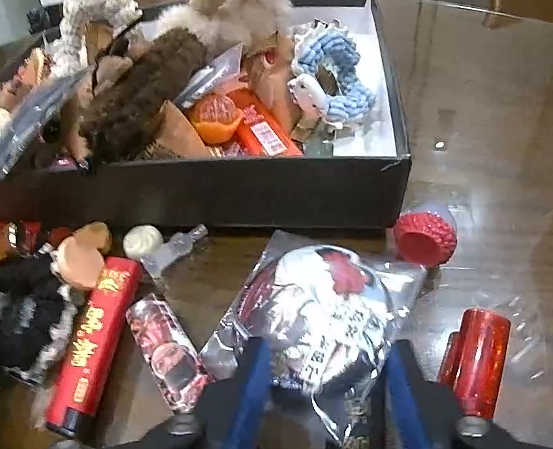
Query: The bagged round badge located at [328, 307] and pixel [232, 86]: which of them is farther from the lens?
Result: pixel [232, 86]
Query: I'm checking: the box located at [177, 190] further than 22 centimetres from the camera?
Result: no
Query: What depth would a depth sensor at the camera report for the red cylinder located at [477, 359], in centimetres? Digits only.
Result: 12.0
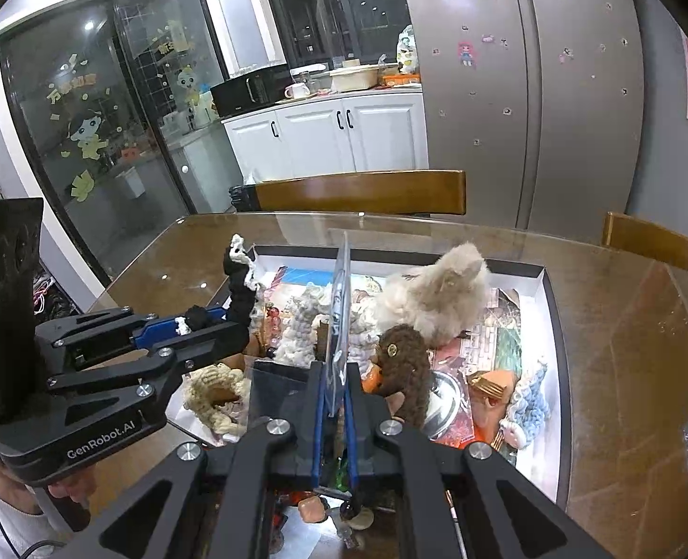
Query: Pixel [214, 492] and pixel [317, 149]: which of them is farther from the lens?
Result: pixel [317, 149]
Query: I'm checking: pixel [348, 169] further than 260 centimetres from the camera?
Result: no
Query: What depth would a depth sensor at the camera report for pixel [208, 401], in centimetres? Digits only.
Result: 18.4
